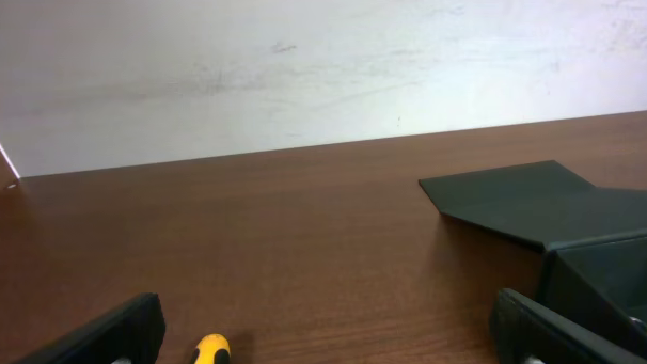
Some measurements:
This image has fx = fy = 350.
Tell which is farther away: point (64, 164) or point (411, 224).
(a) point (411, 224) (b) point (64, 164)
b
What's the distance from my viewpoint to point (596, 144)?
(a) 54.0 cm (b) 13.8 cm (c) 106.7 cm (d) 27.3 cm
a
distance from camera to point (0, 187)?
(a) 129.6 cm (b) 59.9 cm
b
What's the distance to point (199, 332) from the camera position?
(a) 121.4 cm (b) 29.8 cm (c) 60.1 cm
b
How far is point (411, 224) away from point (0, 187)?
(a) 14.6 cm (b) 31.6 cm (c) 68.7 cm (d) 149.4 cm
c
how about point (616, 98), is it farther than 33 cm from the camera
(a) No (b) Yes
b
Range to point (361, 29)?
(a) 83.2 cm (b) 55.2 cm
b
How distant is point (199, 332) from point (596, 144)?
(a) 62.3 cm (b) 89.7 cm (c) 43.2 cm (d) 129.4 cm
a
